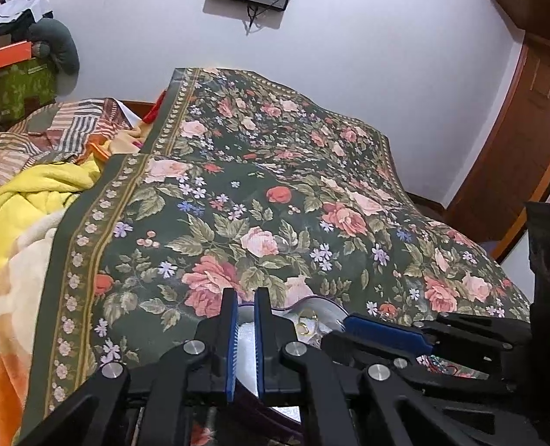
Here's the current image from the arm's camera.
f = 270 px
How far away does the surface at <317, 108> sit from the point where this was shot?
784 millimeters

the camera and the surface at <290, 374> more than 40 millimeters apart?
yes

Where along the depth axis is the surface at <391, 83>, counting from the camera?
1434 millimeters

